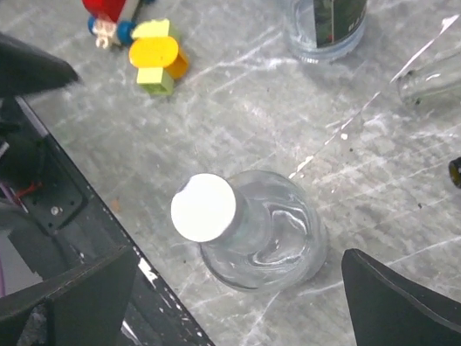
How close are the fingertips to the toy car, distance-wise?
Answer:
17.1 inches
Is the gap between the fingertips and the yellow-green block seen at (154,79) smaller than 10 inches?
Answer:
no
